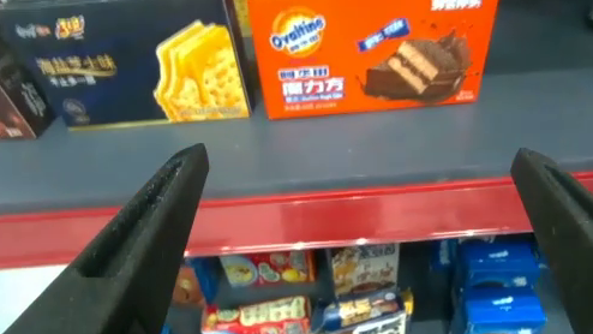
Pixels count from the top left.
How far away does the surface at (471, 67) sit from the point where this was shot? -> Around 30 cm.
How far away does the surface at (10, 167) sit from the point where this was shot? -> Around 34 cm.
How far away does the surface at (281, 312) sit from the point where this was shot? -> Around 57 cm.
